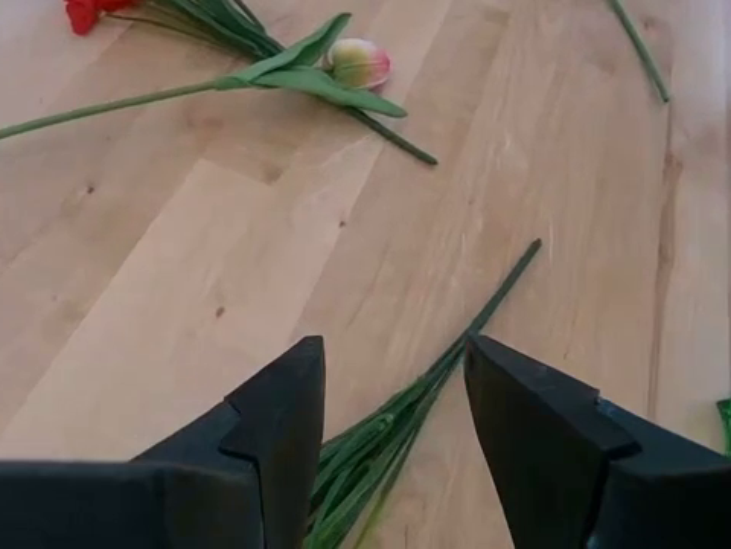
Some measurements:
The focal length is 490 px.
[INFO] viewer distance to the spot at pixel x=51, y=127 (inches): 10.9
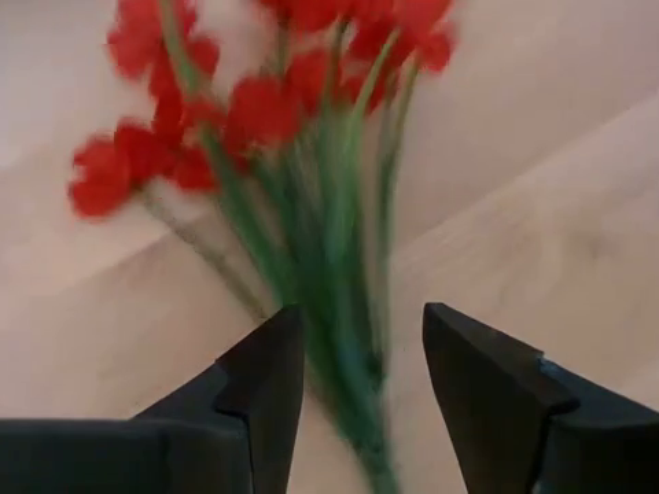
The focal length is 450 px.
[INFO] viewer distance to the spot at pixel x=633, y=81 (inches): 8.0
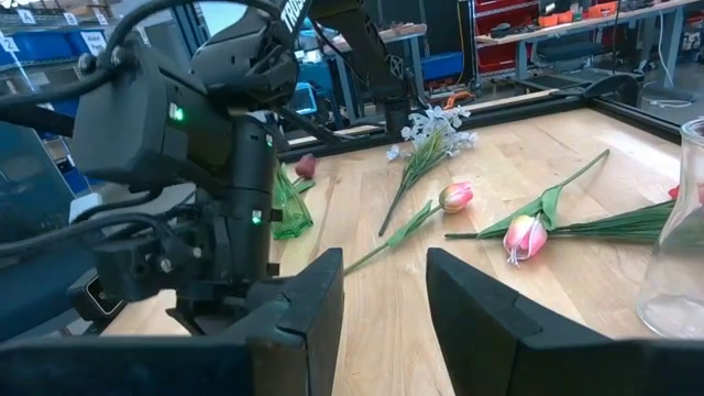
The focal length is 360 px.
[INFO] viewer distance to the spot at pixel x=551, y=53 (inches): 127.6
